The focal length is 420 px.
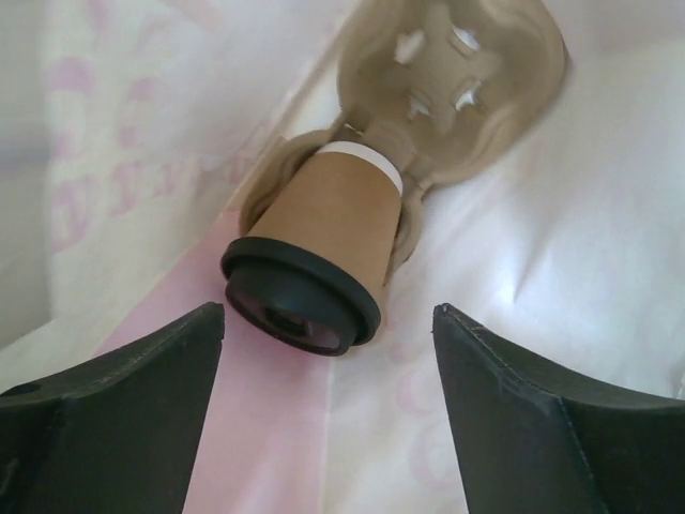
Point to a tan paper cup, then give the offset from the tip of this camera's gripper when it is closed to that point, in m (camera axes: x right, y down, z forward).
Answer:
(333, 220), offset (0.000, -0.041, 0.069)

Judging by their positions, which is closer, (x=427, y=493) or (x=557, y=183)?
(x=557, y=183)

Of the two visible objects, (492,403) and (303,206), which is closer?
(492,403)

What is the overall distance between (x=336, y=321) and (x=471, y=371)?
0.353 feet

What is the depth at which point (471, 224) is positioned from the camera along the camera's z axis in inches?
11.09

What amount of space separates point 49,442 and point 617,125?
28.9 centimetres

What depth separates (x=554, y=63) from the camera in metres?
0.243

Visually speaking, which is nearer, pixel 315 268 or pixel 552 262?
pixel 315 268

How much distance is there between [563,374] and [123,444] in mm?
91

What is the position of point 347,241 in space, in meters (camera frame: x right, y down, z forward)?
(0.001, -0.011, 0.215)

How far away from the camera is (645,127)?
0.768 ft

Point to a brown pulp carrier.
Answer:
[460, 75]

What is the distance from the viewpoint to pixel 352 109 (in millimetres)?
267

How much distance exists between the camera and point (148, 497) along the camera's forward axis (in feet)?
0.307

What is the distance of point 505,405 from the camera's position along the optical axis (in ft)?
0.282

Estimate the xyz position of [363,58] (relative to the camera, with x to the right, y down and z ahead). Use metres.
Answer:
(0.011, -0.124, 0.255)

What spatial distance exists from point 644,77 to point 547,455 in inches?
9.85

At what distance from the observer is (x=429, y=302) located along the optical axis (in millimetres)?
301

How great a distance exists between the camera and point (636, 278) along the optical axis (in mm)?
245
